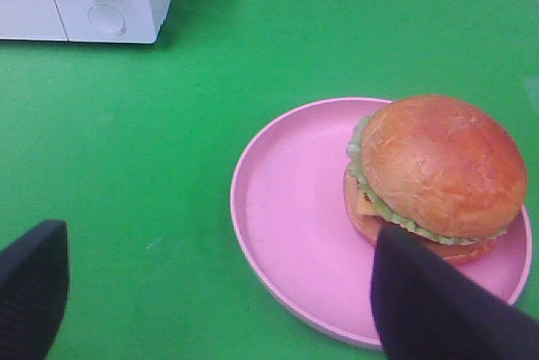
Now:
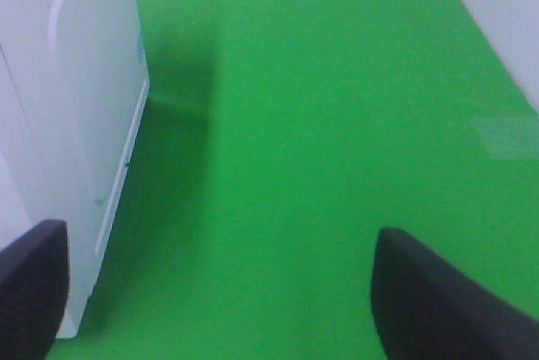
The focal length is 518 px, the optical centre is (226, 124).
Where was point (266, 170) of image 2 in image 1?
out of view
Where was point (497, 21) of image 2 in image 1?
out of view
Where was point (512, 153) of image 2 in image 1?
out of view
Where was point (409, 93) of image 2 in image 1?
out of view
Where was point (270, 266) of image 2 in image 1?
[283, 22]
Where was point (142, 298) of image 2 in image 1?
[195, 35]
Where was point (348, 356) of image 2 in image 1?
[331, 65]
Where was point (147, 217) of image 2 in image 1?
out of view
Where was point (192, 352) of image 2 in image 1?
[229, 61]
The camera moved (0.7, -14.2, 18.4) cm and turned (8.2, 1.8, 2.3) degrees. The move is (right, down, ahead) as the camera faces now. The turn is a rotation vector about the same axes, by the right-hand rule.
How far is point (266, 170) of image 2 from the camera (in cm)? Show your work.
Same point in image 1: out of view, so can't triangulate
Estimated depth ≈ 47.7 cm
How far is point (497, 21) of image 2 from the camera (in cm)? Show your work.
Same point in image 1: out of view, so can't triangulate
Estimated depth ≈ 59.0 cm
